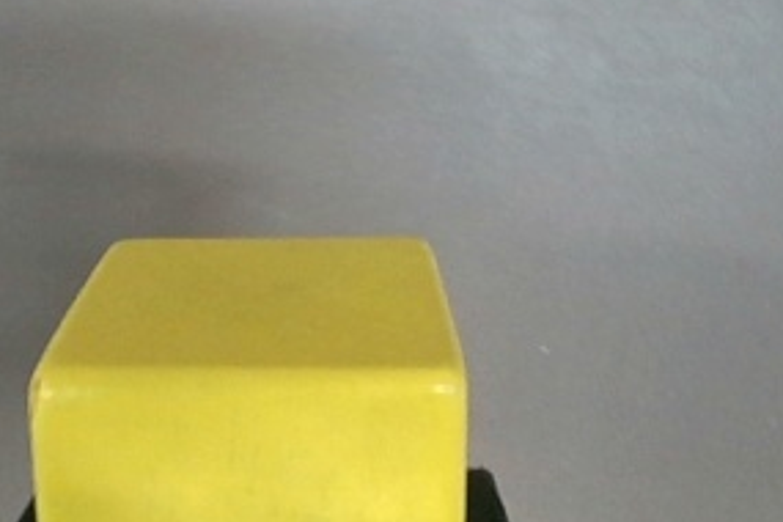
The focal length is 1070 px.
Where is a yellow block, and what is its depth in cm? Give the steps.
Location: (248, 405)
Endpoints: (37, 493), (462, 493)
Size in the image = 462 - 37 = 425 px
Real size ≈ 5.0 cm
Distance = focal length × real size / size in the image = 1070 × 5.0 / 425 = 12.6 cm
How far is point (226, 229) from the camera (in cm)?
27.7
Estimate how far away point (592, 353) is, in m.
0.282
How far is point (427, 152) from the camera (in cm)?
27.6
